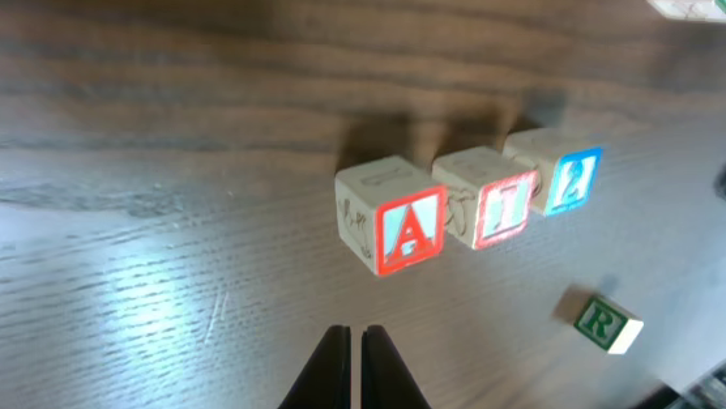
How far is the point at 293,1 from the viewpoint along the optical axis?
0.127 meters

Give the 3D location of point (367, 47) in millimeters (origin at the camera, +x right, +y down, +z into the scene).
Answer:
(1, -54, 146)

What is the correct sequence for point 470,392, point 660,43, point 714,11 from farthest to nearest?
point 470,392 → point 660,43 → point 714,11

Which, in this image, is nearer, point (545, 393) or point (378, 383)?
point (378, 383)

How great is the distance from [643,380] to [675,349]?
0.196ft

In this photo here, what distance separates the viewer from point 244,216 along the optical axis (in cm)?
15.0

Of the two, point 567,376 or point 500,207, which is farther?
point 567,376

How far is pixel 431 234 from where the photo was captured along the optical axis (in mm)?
155

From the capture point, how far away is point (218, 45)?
0.122 metres

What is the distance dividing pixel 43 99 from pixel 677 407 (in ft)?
2.639

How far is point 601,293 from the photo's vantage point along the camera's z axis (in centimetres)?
33.5

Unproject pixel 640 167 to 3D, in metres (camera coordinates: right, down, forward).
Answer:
(0.183, -0.024, 0.281)

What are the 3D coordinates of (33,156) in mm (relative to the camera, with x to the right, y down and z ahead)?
(-88, -13, 110)

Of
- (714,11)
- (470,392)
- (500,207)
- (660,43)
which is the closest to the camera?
(500,207)

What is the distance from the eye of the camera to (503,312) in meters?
0.271

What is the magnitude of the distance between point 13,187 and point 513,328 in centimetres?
27.6

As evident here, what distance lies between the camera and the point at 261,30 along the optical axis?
0.126 meters

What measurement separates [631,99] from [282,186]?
210 millimetres

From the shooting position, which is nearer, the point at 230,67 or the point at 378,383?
the point at 378,383

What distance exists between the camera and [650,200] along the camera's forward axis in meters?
0.310

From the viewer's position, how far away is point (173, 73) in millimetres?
119

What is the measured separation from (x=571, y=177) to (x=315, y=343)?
0.136 meters

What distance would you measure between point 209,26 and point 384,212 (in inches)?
3.02
